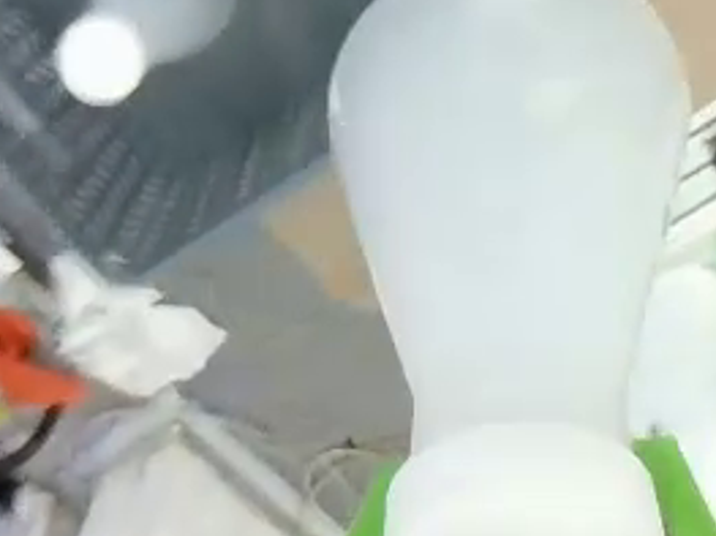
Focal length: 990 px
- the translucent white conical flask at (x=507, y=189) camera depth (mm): 162
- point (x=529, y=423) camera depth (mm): 127
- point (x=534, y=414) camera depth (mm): 130
